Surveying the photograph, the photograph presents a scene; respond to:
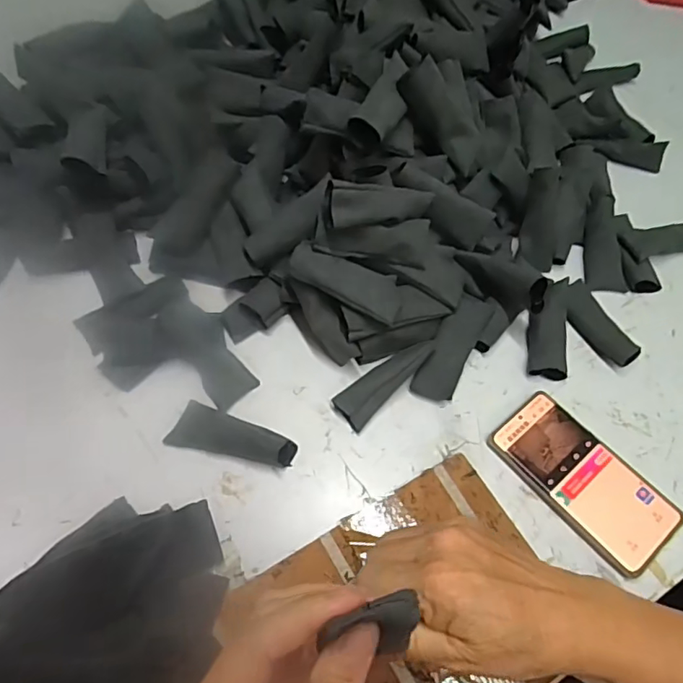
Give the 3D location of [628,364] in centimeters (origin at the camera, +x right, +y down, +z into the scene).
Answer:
(28.2, 2.3, 50.5)

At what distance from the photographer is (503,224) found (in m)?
0.577

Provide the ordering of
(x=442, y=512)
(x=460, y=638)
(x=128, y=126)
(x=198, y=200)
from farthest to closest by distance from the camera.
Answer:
(x=128, y=126), (x=198, y=200), (x=442, y=512), (x=460, y=638)

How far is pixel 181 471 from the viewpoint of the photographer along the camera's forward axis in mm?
473

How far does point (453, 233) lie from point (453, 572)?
358 millimetres

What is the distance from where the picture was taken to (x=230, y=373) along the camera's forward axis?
0.512 m

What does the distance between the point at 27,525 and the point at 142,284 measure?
0.235 meters

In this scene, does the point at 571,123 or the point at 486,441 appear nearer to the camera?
the point at 486,441

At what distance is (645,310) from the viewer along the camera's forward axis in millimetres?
534

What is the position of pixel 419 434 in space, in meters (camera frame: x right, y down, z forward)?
(0.071, 0.084, 0.478)

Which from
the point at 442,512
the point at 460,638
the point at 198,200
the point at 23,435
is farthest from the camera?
the point at 198,200

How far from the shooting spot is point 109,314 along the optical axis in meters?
0.545

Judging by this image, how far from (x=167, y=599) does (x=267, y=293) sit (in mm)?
277

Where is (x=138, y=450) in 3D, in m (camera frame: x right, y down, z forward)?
(-0.173, 0.095, 0.486)

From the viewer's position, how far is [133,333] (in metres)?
0.533

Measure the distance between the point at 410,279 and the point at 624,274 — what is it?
0.239 meters

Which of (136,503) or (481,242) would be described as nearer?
(136,503)

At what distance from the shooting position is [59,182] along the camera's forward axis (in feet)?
1.894

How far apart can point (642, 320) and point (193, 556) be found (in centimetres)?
47.0

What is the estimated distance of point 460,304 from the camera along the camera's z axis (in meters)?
0.509

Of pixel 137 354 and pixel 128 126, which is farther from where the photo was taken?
pixel 128 126

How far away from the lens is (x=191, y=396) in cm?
50.7

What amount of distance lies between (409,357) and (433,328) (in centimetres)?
4.4
